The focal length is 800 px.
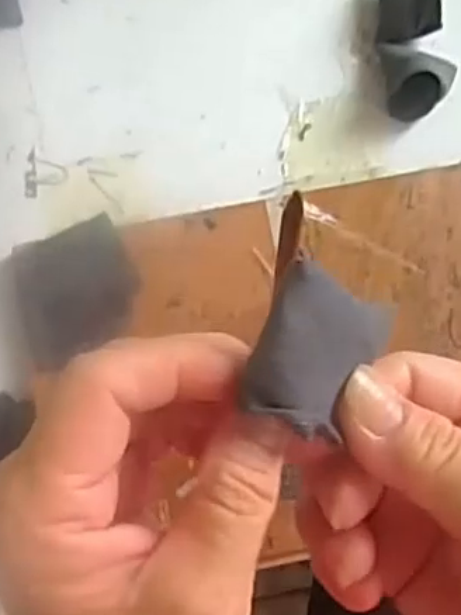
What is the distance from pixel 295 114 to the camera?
446 millimetres

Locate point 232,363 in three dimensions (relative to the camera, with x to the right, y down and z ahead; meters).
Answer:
(0.000, 0.013, 0.180)

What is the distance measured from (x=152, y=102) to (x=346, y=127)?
0.106m

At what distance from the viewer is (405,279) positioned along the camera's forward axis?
0.414m

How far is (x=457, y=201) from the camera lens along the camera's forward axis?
1.383 feet

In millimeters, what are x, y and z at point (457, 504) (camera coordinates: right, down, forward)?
(53, 46, 188)

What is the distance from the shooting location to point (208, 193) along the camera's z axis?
1.430 feet

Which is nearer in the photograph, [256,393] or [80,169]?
[256,393]

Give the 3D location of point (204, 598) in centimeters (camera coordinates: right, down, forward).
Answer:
(-0.5, 6.2, 16.6)

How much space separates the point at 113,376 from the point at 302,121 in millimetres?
303

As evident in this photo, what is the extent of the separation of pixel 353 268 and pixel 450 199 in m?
0.062

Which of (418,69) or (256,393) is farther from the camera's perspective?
(418,69)

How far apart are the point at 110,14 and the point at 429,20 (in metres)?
0.173

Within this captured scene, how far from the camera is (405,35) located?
442 mm

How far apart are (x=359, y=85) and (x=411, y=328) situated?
139 millimetres

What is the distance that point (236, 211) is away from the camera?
1.381 ft

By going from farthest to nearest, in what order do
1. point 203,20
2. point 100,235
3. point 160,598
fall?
point 203,20 → point 100,235 → point 160,598

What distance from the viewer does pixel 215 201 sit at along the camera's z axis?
0.435m

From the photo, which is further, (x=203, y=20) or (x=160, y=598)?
(x=203, y=20)

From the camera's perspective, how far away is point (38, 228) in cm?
43.0

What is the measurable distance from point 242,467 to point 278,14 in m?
0.344

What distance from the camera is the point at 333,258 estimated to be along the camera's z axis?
417 mm

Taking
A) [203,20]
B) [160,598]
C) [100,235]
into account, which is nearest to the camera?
[160,598]
